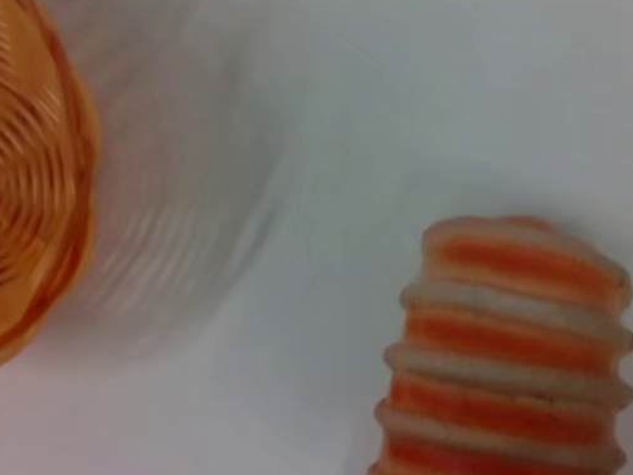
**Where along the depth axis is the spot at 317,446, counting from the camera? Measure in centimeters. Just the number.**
22.3

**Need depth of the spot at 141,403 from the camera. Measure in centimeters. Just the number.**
23.6

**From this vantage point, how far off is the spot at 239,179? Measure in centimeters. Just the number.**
24.2

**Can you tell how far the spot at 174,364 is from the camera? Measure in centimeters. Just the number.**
23.6

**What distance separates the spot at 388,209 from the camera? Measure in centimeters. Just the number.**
23.0

